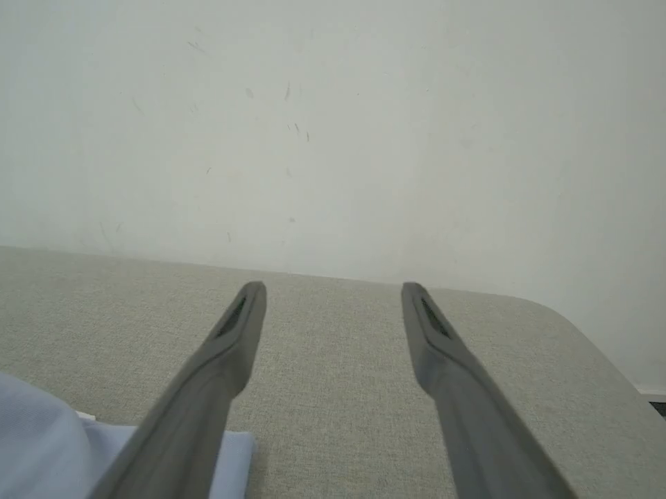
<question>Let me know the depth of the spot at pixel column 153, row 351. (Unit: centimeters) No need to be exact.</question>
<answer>32 cm.</answer>
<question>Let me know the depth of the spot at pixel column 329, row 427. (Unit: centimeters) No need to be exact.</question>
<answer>25 cm.</answer>
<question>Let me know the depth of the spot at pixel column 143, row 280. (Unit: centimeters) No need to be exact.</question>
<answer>46 cm.</answer>
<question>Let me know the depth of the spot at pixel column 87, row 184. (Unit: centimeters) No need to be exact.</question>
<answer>67 cm.</answer>
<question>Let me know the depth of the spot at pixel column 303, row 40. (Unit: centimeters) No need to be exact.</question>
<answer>55 cm.</answer>
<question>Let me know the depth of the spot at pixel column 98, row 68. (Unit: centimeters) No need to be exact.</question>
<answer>59 cm.</answer>
